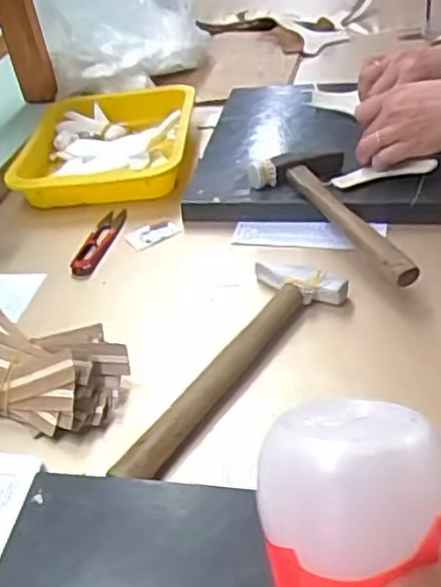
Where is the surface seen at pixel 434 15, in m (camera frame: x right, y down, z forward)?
(0.319, -0.415, 1.030)

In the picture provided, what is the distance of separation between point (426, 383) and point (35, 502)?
0.282 meters

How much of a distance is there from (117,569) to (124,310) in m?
0.266

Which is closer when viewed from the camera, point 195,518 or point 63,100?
point 195,518

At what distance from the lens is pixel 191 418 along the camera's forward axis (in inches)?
17.65

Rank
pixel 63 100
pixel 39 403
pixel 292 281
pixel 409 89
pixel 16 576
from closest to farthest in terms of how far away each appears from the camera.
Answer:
pixel 16 576
pixel 39 403
pixel 292 281
pixel 409 89
pixel 63 100

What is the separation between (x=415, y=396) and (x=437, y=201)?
224mm

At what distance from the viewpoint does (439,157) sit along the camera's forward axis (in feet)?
2.076

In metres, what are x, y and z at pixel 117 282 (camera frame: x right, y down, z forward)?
(-0.095, -0.010, 0.609)

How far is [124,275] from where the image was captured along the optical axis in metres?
0.620

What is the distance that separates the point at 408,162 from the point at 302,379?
268 millimetres

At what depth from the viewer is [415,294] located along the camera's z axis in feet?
1.791

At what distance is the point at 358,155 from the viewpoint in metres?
0.662

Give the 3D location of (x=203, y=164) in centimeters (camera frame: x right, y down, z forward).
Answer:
(-1.9, -14.0, 73.2)

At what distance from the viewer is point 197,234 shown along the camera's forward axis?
26.43 inches

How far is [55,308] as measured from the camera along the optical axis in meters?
0.604

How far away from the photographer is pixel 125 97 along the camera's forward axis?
87.7cm

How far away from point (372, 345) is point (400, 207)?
17.3 centimetres

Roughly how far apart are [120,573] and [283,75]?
0.821m

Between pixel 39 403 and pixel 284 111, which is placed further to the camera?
pixel 284 111

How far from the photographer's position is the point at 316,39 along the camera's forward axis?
1.041 meters

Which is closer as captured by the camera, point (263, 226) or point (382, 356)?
point (382, 356)

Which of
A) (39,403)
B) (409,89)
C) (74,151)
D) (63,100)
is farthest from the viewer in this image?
(63,100)
